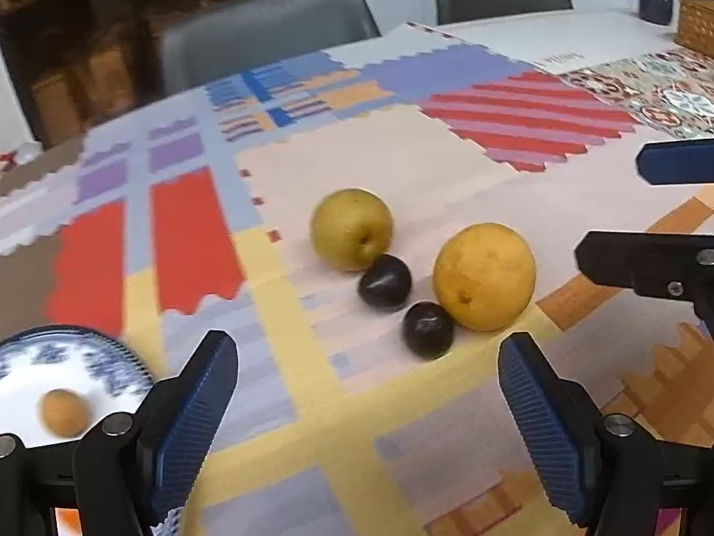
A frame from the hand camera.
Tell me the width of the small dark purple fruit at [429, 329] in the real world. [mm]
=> 24 mm.
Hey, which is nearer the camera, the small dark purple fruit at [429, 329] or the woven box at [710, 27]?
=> The small dark purple fruit.
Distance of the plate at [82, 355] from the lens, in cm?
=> 20.7 cm.
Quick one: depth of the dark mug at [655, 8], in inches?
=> 28.5 in.
